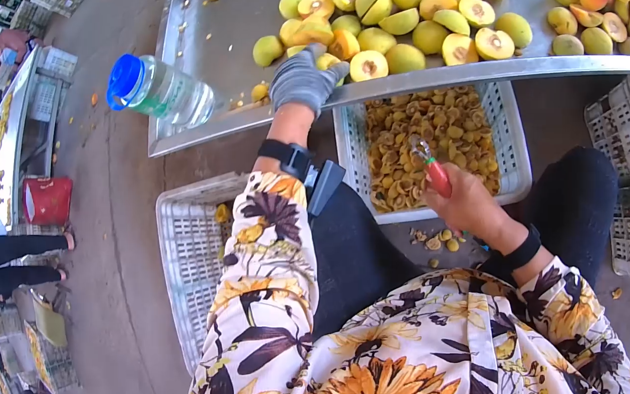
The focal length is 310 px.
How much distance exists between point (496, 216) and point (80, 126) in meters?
1.991

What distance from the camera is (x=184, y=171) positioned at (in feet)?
3.578

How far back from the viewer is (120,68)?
1.194 feet

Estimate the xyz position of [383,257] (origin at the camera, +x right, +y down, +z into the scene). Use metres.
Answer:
(0.107, 0.096, 0.470)

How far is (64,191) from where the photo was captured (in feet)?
4.257

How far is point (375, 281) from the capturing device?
0.442m

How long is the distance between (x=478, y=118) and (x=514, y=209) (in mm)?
266

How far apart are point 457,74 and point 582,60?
0.216 meters

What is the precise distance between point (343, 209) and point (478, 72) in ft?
0.922

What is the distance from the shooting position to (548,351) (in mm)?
216

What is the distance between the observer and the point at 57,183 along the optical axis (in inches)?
49.19

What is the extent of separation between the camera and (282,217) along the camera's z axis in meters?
0.308

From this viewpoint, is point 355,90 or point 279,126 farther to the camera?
point 355,90

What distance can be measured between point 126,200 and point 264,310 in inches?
48.75

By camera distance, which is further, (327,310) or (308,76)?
(327,310)

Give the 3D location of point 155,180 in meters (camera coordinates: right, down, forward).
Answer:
(-0.660, -0.063, 1.147)

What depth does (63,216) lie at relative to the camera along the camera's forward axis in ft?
4.427

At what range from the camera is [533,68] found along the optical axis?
1.034ft

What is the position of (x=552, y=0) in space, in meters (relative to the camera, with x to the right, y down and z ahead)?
(0.417, -0.355, 0.342)

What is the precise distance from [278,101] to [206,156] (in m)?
0.766
